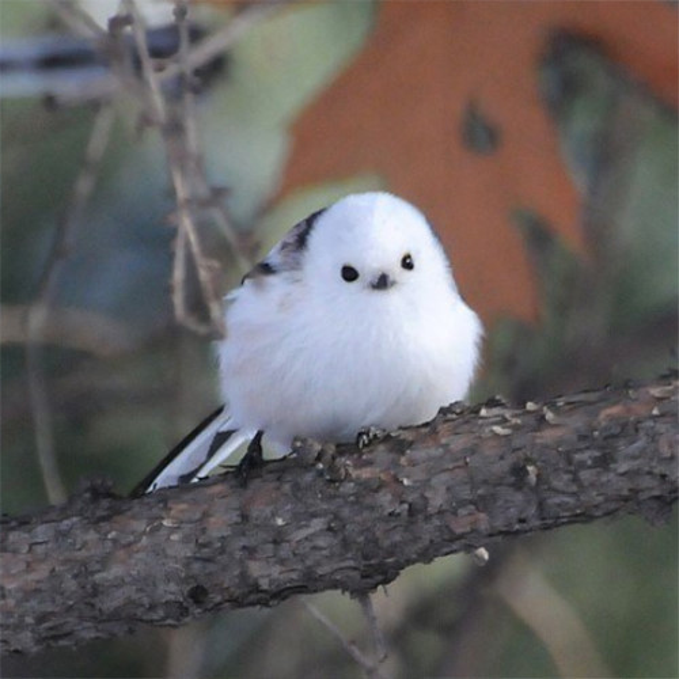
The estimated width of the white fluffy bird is 0.052 metres.
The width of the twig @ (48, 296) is 0.004 metres.
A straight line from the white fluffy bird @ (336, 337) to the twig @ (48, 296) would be 0.100 metres long.
